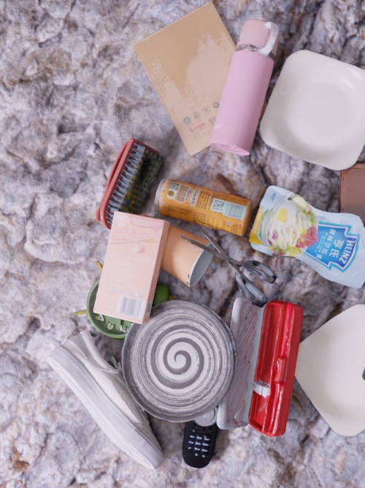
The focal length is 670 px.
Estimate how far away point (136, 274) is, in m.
0.988
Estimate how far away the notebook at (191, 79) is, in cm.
107.3
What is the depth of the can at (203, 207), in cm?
104.0
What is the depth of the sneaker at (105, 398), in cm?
103.9
